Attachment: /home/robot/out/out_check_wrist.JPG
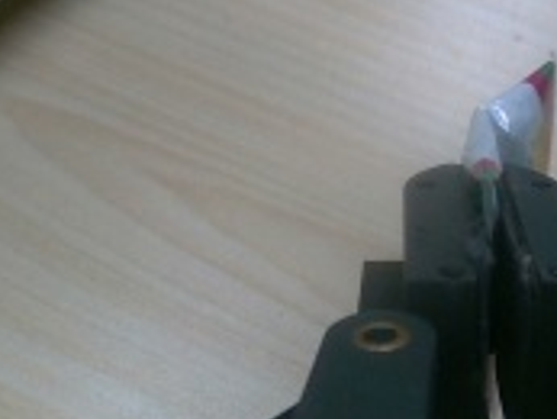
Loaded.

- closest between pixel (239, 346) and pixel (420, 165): Pixel (239, 346).
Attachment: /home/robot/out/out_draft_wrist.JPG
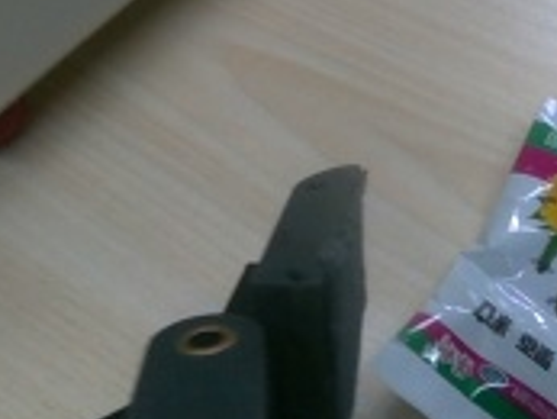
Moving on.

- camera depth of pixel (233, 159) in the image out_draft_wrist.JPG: 6 inches.
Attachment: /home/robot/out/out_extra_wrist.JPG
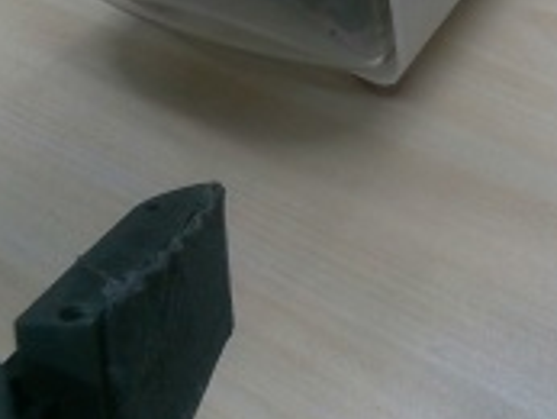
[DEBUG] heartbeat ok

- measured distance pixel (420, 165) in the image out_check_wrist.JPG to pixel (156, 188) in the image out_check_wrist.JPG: 3 inches.
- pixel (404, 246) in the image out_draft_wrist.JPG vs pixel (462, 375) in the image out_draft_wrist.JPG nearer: Pixel (462, 375) in the image out_draft_wrist.JPG.
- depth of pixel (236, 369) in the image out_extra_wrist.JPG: 6 inches.
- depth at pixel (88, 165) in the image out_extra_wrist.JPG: 8 inches.
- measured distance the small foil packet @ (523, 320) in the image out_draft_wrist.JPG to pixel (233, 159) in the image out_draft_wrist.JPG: 3 inches.
